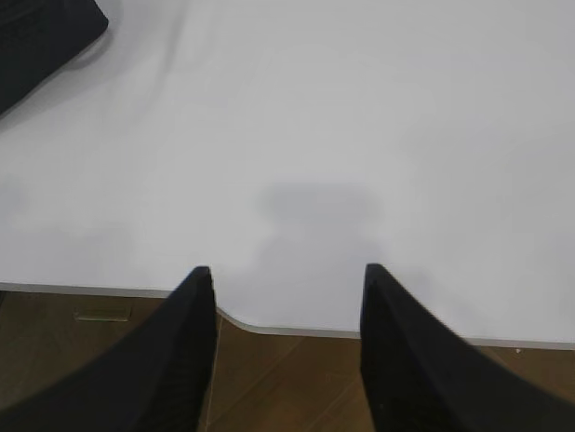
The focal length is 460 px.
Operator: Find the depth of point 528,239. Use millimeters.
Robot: About 387 mm.
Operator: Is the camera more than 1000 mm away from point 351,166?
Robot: nope
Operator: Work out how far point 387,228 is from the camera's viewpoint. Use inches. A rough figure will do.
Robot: Its depth is about 15 in.
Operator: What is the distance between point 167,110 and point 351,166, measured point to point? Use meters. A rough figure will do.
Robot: 0.20 m or so.
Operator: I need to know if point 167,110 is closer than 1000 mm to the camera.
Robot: yep
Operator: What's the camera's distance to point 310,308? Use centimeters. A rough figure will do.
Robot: About 35 cm.
